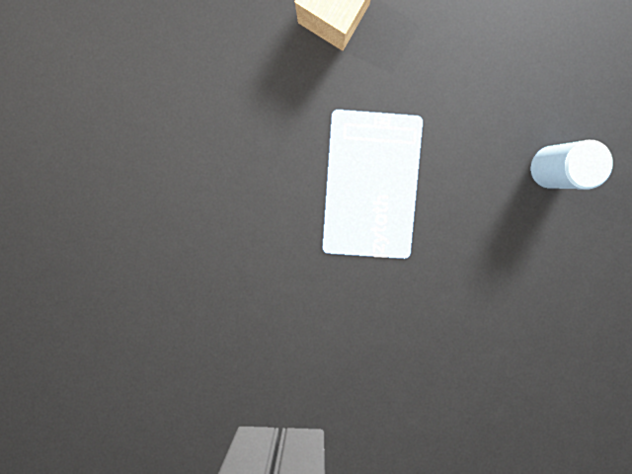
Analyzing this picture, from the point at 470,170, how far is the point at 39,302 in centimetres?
27.7

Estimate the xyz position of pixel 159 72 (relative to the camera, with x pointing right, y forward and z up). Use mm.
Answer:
(-91, 260, 96)

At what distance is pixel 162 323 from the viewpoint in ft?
0.92

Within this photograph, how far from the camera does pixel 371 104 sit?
26.0 cm

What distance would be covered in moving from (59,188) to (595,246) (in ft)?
1.08

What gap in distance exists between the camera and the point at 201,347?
28.1 cm

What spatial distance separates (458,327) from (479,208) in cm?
7.6

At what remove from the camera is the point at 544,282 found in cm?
27.2

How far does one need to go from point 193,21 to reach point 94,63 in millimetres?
63

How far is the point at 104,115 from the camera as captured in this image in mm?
264

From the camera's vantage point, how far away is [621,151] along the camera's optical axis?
0.26 m

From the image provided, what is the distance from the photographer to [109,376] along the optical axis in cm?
28.4

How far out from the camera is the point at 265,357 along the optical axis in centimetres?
28.1

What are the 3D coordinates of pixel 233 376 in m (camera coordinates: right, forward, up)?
(-0.052, 0.283, -0.089)

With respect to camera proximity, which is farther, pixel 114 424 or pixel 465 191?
pixel 114 424

